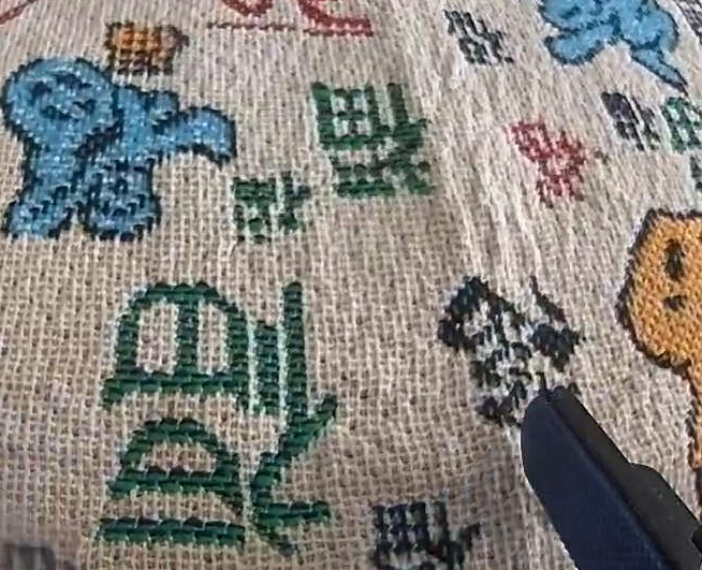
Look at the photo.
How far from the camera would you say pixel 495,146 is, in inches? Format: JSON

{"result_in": 6.5}

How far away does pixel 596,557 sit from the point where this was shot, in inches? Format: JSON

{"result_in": 3.5}

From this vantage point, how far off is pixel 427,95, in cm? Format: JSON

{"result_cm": 16.8}

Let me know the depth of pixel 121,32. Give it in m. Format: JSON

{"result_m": 0.164}

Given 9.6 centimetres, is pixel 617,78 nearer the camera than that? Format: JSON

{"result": false}

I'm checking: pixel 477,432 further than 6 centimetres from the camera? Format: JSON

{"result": true}

